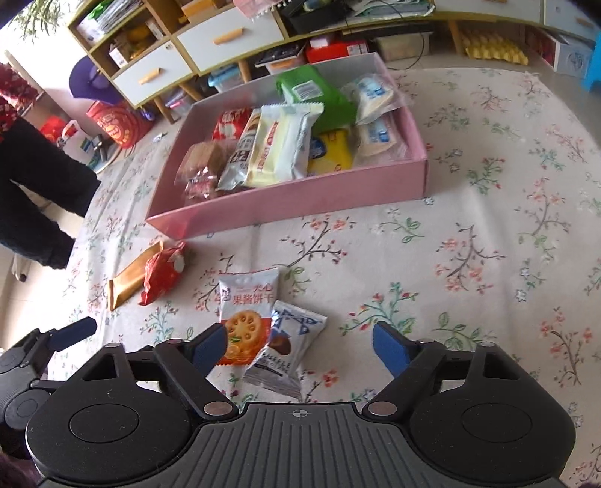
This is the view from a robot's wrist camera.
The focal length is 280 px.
the point at (359, 376) depth value ... 17.1 cm.
distance from the point at (225, 211) to the point at (500, 298) ... 22.8 cm.
closest to lens, the point at (221, 238) or the point at (116, 152) ... The point at (221, 238).
closer one (the point at (423, 193), the point at (122, 107)) ... The point at (423, 193).
